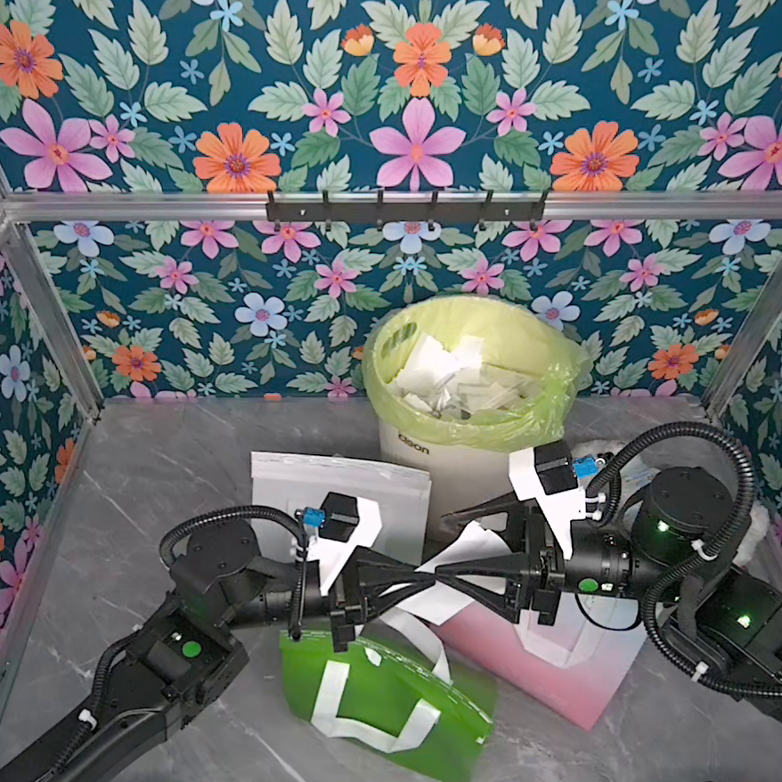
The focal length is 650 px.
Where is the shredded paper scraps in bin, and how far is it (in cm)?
(458, 380), 101.8 cm
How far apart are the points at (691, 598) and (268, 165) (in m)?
0.774
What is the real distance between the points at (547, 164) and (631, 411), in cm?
50.3
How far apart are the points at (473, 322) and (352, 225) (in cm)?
23.7
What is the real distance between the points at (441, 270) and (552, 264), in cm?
17.9
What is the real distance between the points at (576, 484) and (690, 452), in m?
0.784
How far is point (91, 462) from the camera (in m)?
1.169
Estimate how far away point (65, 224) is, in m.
0.987
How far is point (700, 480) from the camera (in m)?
0.485
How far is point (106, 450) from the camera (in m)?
1.165
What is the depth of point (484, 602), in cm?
54.3
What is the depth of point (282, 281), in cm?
106.9
